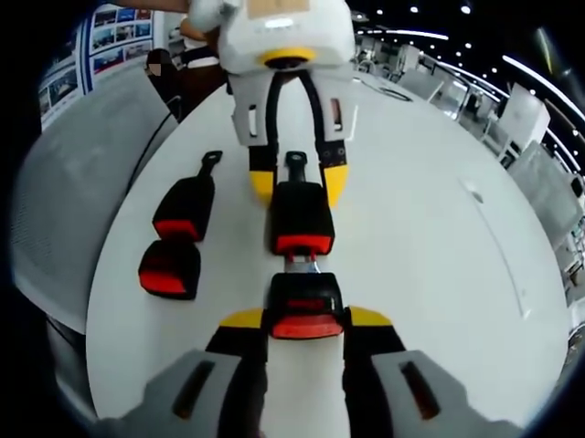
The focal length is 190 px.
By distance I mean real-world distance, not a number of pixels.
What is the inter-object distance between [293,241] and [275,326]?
0.216 feet

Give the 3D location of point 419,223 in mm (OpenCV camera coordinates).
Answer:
(146, -2, 203)

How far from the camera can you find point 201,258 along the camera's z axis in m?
0.158

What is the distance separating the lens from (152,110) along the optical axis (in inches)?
10.31

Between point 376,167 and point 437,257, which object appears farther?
point 376,167

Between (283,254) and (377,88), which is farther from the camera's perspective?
(377,88)

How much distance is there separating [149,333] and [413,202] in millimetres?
328

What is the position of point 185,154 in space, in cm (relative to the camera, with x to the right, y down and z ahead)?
(-18.1, -11.2, 25.7)

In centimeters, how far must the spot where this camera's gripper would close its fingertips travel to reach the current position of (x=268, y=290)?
3.7

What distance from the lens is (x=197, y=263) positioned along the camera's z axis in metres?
0.147

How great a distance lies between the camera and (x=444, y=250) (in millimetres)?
181

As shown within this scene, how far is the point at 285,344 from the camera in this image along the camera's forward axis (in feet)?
0.400

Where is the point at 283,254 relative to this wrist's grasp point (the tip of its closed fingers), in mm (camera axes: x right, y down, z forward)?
(-16, -37, 36)

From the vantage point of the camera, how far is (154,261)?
0.394 feet

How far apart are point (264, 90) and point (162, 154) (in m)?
0.260

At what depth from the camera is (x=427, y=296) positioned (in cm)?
14.8

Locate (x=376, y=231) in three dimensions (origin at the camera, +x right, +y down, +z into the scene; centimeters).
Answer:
(8.1, 0.7, 19.1)

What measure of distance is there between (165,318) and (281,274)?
0.110m

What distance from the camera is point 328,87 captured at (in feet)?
0.365

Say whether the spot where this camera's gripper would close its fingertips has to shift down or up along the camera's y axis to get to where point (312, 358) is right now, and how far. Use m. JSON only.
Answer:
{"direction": "down", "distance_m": 0.036}

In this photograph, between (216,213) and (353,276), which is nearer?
(353,276)

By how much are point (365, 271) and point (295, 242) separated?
6.9cm

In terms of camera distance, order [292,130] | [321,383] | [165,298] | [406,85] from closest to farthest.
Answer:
[321,383]
[165,298]
[292,130]
[406,85]

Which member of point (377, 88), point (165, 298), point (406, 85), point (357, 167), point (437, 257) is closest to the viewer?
point (165, 298)

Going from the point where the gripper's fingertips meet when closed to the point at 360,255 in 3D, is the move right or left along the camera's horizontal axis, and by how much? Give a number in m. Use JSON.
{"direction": "right", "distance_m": 0.054}

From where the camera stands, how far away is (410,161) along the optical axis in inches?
11.42

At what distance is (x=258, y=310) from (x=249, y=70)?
150mm
